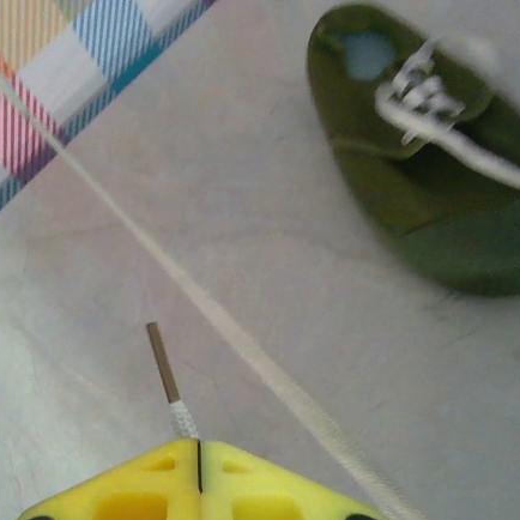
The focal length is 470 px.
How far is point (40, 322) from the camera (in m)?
0.410
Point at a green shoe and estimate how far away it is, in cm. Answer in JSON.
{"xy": [465, 188], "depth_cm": 25.2}
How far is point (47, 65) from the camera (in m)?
0.559
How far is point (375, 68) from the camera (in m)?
0.334
